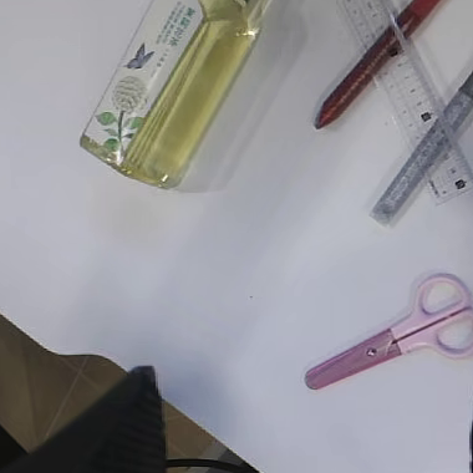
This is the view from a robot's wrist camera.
- Treating the picture as a map oriented with north at the top, which is further south: the pink scissors at [421, 331] or the ruler at [369, 8]?
a. the ruler
b. the pink scissors
- b
- Which vertical edge of the picture, right or left, is nearest to the ruler at [369, 8]?
a. right
b. left
- a
